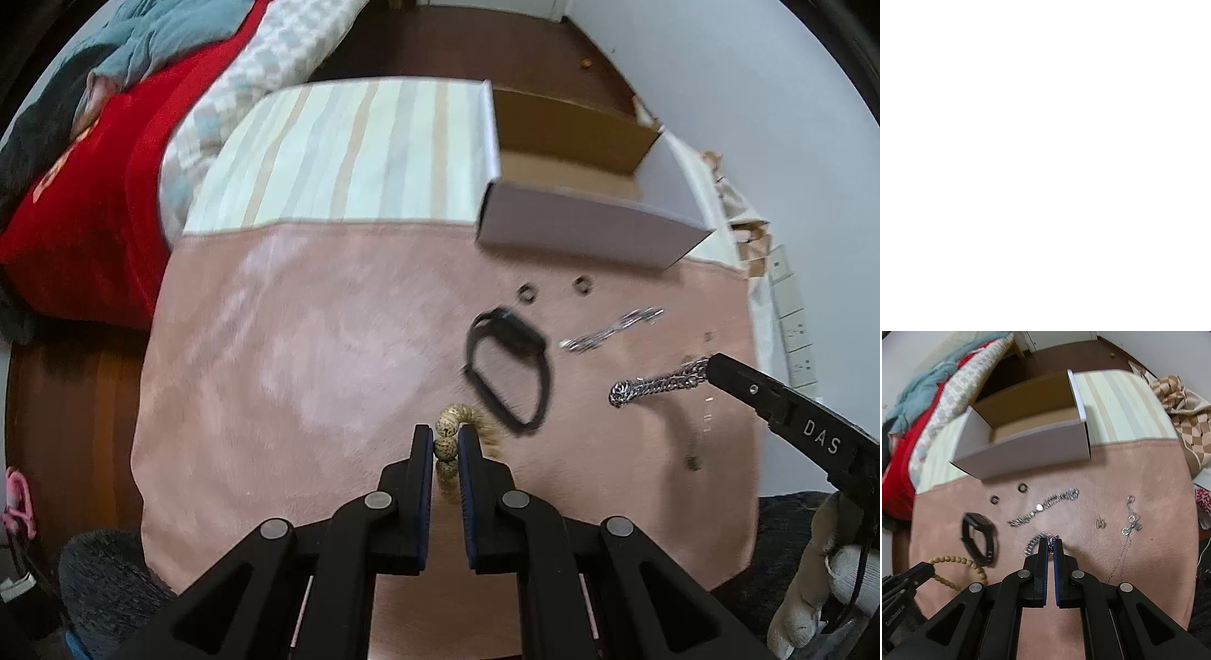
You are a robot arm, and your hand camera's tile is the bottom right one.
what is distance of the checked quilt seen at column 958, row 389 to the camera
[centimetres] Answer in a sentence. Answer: The checked quilt seen at column 958, row 389 sits about 47.3 centimetres away.
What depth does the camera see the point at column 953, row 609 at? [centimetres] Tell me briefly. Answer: Somewhere near 4.2 centimetres.
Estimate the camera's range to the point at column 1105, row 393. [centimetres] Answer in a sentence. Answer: The point at column 1105, row 393 sits about 21.7 centimetres away.
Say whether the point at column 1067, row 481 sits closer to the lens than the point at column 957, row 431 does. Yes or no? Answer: Yes.
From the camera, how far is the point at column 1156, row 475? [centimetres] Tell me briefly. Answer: 15.4 centimetres from the camera.
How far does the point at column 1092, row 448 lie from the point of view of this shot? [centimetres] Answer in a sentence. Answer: Its depth is about 19.2 centimetres.
